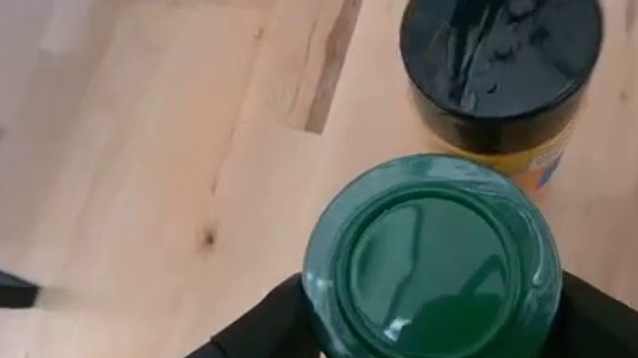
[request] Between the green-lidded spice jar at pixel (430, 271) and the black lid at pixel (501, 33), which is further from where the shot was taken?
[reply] the black lid
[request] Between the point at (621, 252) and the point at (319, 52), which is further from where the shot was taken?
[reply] the point at (319, 52)
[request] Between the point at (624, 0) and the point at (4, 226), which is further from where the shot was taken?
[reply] the point at (4, 226)
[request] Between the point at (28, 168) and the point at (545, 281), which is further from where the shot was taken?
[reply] the point at (28, 168)
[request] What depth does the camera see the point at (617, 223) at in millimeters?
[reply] approx. 195 millimetres
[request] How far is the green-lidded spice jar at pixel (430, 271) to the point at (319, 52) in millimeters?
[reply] approx. 187 millimetres
